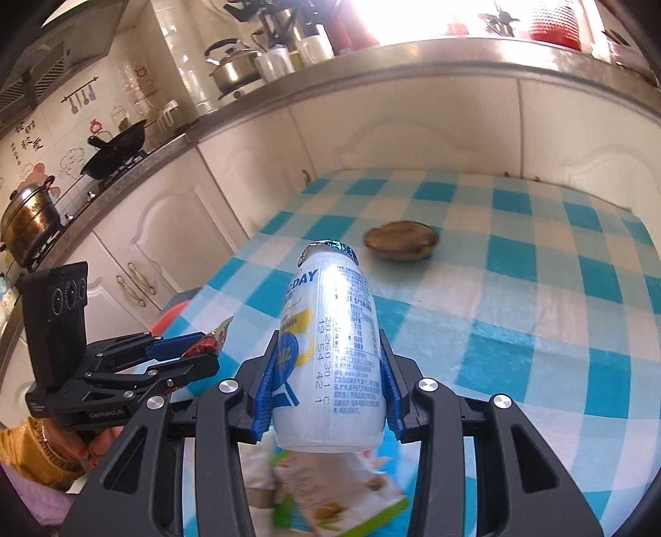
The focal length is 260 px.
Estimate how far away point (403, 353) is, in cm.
17.9
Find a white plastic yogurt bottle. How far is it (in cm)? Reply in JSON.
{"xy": [329, 405], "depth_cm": 7.1}
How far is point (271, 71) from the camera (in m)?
0.448
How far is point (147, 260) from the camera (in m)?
0.611
